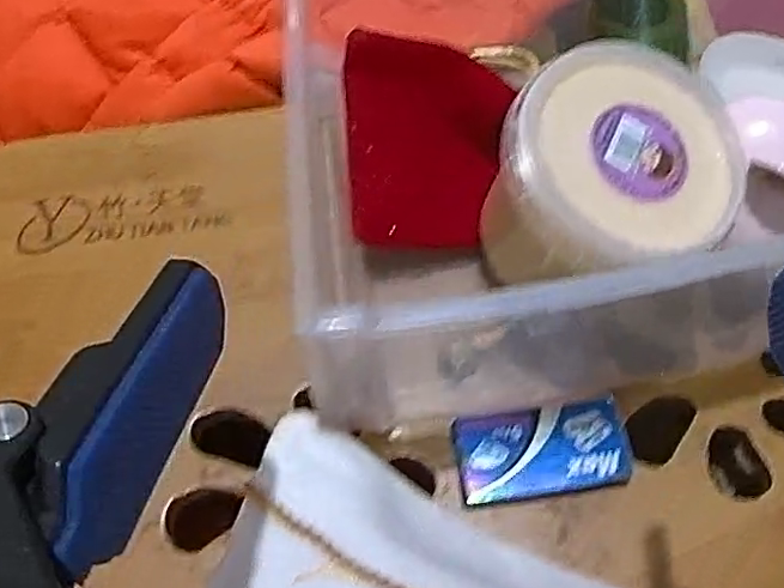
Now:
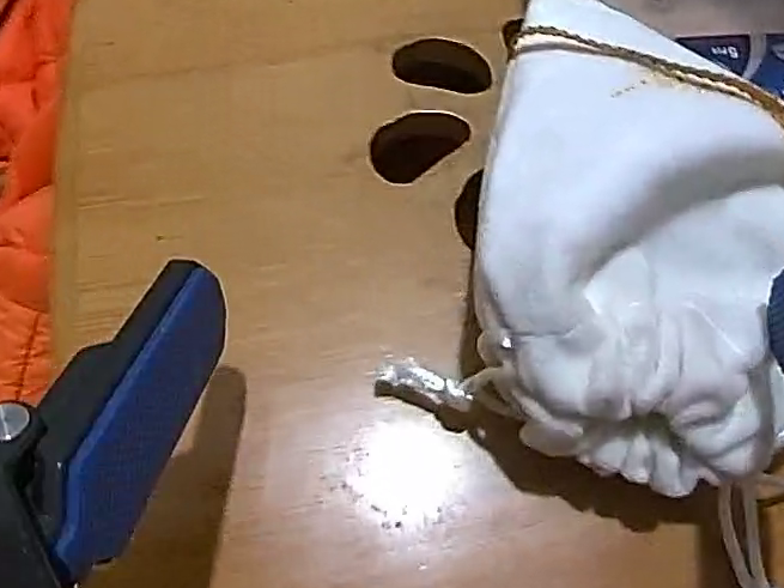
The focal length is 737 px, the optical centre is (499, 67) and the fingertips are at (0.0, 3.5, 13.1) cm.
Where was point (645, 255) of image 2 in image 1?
out of view
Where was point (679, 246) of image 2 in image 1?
out of view
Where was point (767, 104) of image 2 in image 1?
out of view
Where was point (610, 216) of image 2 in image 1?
out of view
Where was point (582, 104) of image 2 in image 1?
[267, 580]
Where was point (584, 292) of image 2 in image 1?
out of view
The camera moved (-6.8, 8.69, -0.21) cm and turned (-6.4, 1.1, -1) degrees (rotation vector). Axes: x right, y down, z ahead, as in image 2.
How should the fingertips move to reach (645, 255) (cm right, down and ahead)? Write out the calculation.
Same point in image 1: out of view, so can't triangulate
Depth ≈ 11.8 cm
Right of the camera = (x - centre x) × depth / focal length = (645 - 499) × 11.8 / 737 = 2.3 cm
Down from the camera = (y - centre y) × depth / focal length = (255 - 67) × 11.8 / 737 = 3.0 cm
Offset = (right, down, depth) - fingertips = (2.3, 3.0, 11.8) - (0.0, 3.5, 13.1) = (2.3, -0.5, -1.3) cm
Would closing now pinch that exact spot? maybe
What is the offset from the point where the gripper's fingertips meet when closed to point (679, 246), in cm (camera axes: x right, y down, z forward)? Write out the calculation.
Same point in image 1: out of view, so can't triangulate
Depth ≈ 12.0 cm
Right of the camera ≈ 3.1 cm
Down from the camera ≈ 3.0 cm
Offset = (right, down, depth) - fingertips = (3.1, 3.0, 12.0) - (0.0, 3.5, 13.1) = (3.1, -0.5, -1.1) cm
Would closing now pinch that exact spot? maybe
